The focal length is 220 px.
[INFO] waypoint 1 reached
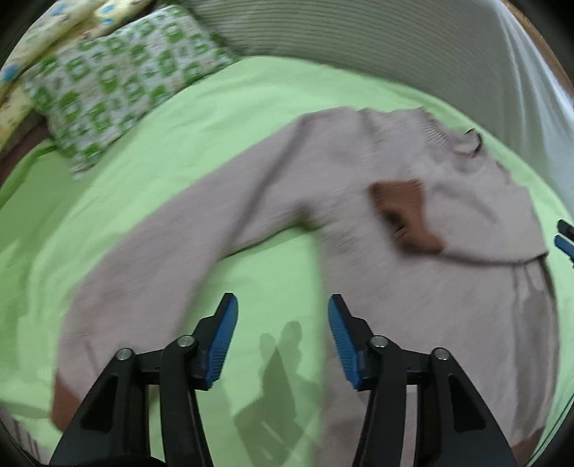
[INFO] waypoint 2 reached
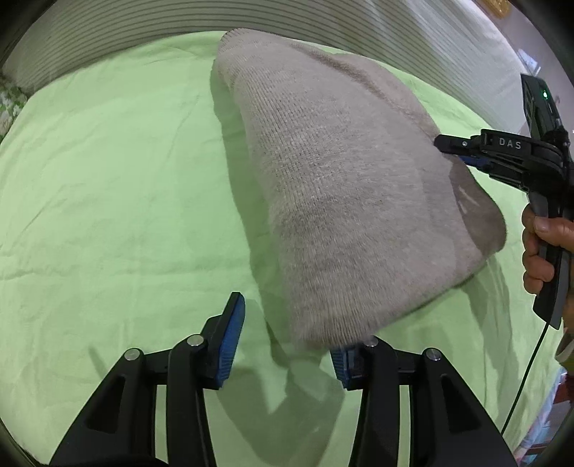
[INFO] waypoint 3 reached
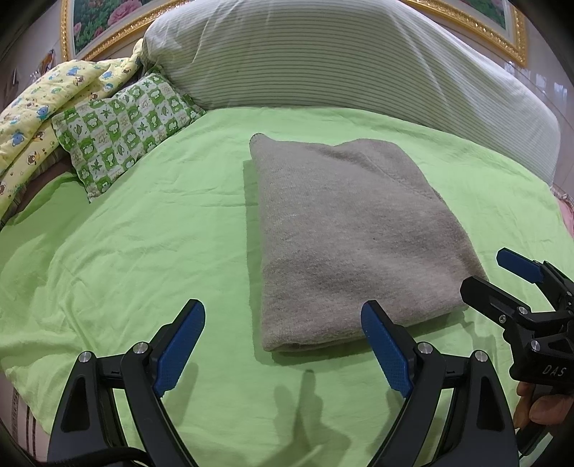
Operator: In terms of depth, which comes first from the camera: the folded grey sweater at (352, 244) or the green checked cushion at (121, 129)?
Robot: The folded grey sweater.
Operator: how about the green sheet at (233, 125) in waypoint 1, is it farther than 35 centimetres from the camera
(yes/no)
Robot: No.
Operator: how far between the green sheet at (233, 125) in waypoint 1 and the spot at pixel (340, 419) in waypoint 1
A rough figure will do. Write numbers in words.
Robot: Thirty-two centimetres.
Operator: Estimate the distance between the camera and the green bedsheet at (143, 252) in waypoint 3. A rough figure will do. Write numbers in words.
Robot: Twenty-four centimetres.
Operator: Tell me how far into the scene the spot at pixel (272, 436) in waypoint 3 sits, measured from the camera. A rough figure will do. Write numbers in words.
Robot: Thirteen centimetres.
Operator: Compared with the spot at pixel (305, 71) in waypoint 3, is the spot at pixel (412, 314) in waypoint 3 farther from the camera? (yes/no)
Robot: No.
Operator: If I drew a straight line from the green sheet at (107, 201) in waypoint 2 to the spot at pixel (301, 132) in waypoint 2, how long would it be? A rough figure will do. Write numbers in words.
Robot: Fourteen centimetres.
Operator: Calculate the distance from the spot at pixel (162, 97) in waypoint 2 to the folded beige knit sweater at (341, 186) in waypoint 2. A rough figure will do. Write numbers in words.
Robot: Nineteen centimetres.
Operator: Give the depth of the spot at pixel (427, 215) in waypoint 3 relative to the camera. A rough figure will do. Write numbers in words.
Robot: Seventeen centimetres.
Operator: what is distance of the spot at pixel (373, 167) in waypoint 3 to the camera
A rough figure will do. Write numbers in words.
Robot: Twenty-one centimetres.
